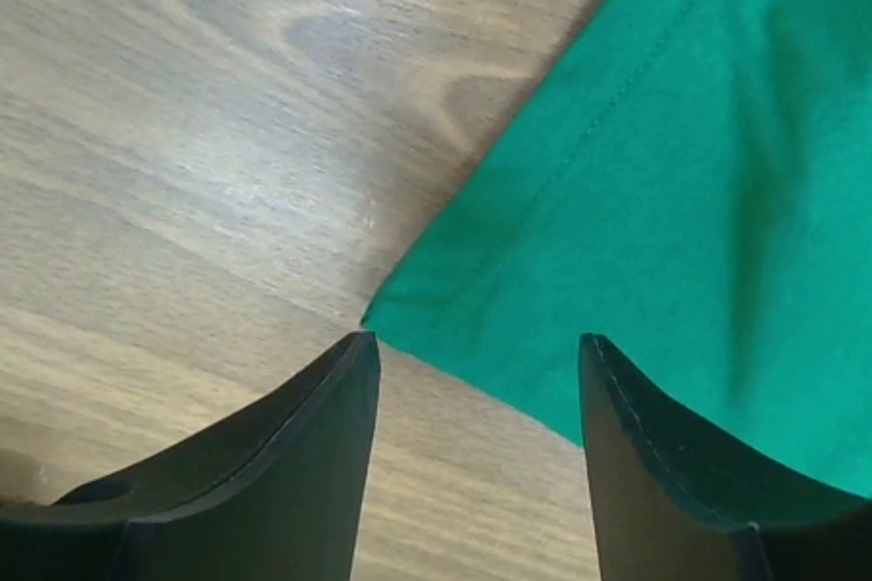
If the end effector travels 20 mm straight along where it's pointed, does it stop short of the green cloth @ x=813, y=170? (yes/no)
yes
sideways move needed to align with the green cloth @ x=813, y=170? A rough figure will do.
8 cm to the right
